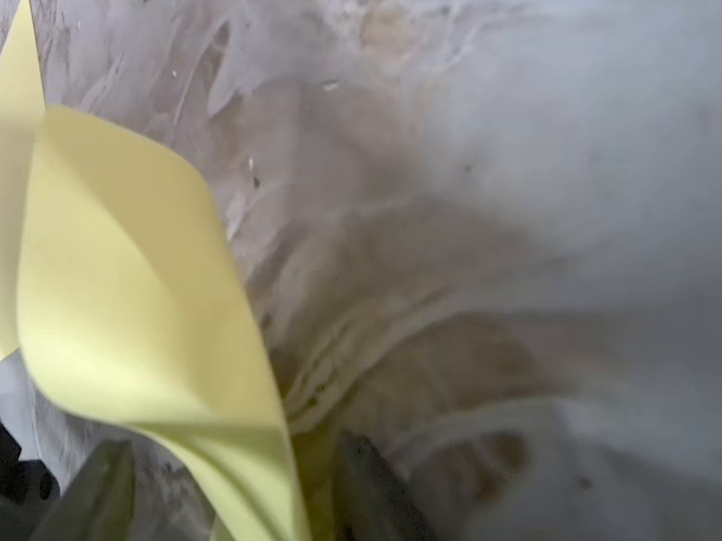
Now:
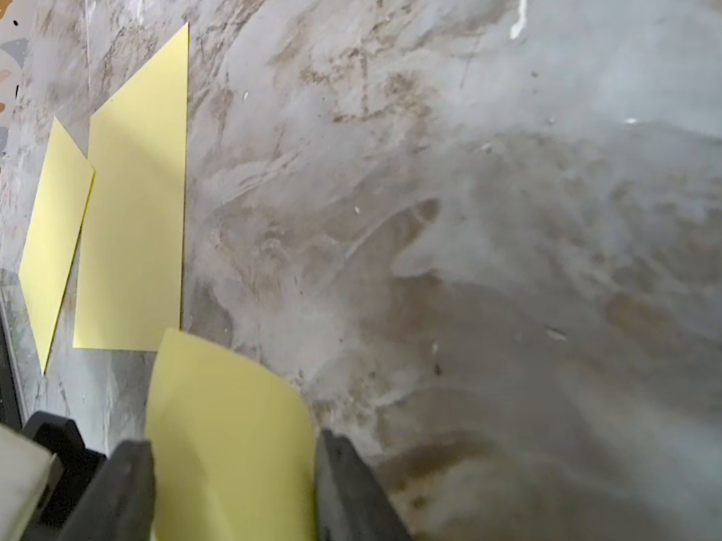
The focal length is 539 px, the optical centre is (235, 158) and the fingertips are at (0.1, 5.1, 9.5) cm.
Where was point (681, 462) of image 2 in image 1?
[438, 140]
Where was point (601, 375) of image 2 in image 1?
[368, 100]
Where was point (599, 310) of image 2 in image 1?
[355, 40]
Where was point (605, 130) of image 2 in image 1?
out of view
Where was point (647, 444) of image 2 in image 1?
[412, 140]
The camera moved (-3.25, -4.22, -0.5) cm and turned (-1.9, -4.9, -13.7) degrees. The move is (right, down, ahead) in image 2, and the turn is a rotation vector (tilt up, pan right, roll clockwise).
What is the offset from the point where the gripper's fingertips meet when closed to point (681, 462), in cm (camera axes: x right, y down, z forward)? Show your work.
In image 1: (438, 140)
Lens distortion: small
Corrected for the turn = (438, 140) rotated by (1.9, 4.9, 13.7) degrees = (493, 177)
Disparity in y = 177 - 462 = -285 px
Pixels from centre = 177 - 158 = 19 px
Depth = (focal length × move down - pixels from centre × move ahead) / disparity = (539 × (-4.22) - 19 × (-0.5)) / (-285) = (-2274.58 - (-9.5)) / (-285) = -2265.08 / (-285) = 7.9 cm
Right of the camera ≈ 6.6 cm
Down from the camera ≈ 4.2 cm
From the fingertips = (right, down, depth) - fingertips = (6.6, 4.2, 7.9) - (0.1, 5.1, 9.5) = (6.5, -0.9, -1.6) cm
Between the fingers? no
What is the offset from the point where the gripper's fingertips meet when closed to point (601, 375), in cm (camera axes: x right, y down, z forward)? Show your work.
In image 1: (368, 100)
Lens distortion: small
Corrected for the turn = (368, 100) rotated by (1.9, 4.9, 13.7) degrees = (431, 120)
Disparity in y = 120 - 375 = -255 px
Pixels from centre = 120 - 158 = -38 px
Depth = (focal length × move down - pixels from centre × move ahead) / disparity = (539 × (-4.22) - (-38) × (-0.5)) / (-255) = (-2274.58 - 19) / (-255) = -2293.58 / (-255) = 9.0 cm
Right of the camera ≈ 6.1 cm
Down from the camera ≈ 3.4 cm
From the fingertips = (right, down, depth) - fingertips = (6.1, 3.4, 9.0) - (0.1, 5.1, 9.5) = (6.0, -1.7, -0.5) cm
Between the fingers? no
